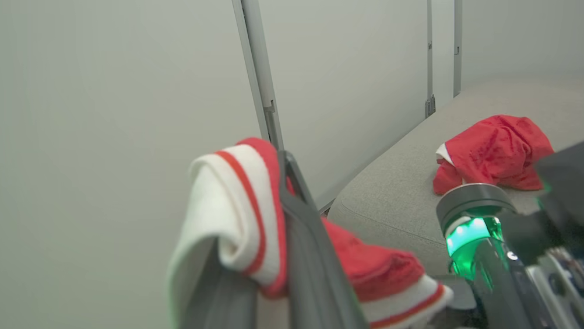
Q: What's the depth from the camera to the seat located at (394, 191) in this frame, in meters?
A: Close to 0.544 m.
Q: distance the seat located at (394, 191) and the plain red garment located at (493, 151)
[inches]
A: Around 6.7 in, point to point.
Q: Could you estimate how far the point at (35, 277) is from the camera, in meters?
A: I'd estimate 0.452 m.
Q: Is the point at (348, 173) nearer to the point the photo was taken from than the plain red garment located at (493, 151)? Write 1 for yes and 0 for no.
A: 0
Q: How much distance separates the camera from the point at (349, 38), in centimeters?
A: 94.0 cm, roughly.
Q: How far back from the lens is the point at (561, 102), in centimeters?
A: Roughly 71.8 cm.
